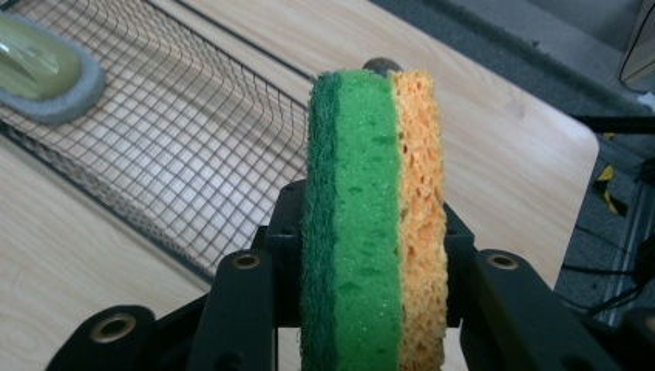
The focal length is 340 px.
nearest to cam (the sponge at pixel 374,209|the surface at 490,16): the sponge at pixel 374,209
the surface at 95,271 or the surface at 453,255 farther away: the surface at 95,271
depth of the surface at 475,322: 71 millimetres
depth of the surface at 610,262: 1011 millimetres
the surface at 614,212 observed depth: 1067 millimetres
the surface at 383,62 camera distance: 375 millimetres
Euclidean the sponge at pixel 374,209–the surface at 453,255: 26 millimetres
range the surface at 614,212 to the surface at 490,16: 797 millimetres
